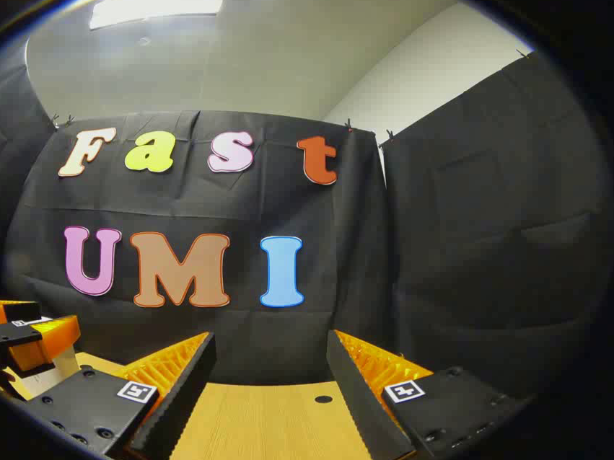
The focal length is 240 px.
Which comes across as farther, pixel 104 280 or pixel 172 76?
pixel 172 76

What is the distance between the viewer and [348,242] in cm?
86.4

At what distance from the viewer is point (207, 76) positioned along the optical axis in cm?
149.7

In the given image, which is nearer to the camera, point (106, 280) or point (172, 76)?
point (106, 280)

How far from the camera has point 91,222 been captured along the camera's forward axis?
638 mm

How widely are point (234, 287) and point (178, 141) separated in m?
0.739

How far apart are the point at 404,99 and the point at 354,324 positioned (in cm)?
132.8

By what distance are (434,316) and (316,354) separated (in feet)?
1.455

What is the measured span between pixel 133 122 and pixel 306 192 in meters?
0.941

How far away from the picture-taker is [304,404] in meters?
0.540

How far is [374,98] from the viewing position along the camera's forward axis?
4.453 feet

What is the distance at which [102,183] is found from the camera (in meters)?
0.694

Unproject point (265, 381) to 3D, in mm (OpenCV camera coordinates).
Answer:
(-122, 608, 671)

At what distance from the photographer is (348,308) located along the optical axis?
802mm

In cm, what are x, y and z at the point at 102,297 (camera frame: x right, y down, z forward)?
(-73.5, 27.1, 59.2)

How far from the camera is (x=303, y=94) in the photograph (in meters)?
1.971

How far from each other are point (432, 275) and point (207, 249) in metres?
0.782

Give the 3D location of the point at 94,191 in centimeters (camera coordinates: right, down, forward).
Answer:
(-84.3, -20.9, 66.8)

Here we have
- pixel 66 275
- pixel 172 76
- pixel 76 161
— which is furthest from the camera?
pixel 172 76

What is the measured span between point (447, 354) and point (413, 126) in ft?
3.247

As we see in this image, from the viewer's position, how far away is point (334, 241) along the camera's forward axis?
0.854 metres

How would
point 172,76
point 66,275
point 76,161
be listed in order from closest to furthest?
point 66,275 → point 76,161 → point 172,76

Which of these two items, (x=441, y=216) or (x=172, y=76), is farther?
(x=172, y=76)
